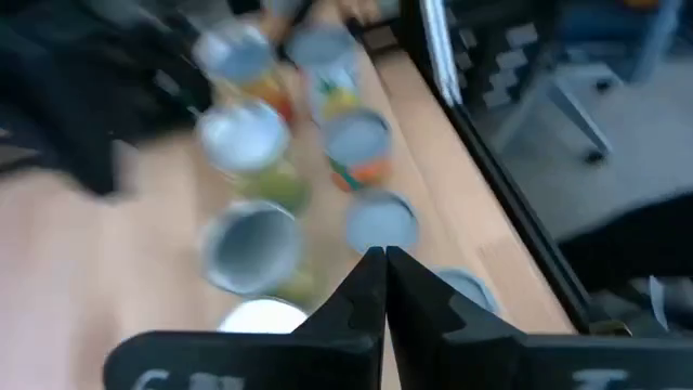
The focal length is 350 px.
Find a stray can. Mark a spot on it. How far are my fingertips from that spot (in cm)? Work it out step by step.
Where the fingertips would meet: pixel (382, 259), depth ~ 11.0 cm
Stray can: pixel (244, 131), depth ~ 27.7 cm
Forward = object depth - fingertip depth = 27.7 - 11.0 = 16.7 cm
Right of the fingertips ~ -9.4 cm
Down from the fingertips ~ -7.2 cm
Straight-line distance = sqrt(forward**2 + right**2 + down**2) = sqrt(16.7**2 + (-9.4)**2 + (-7.2)**2) = 20.5 cm
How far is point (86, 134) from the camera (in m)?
0.169
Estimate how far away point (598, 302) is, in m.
0.324
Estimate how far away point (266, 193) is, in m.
0.296
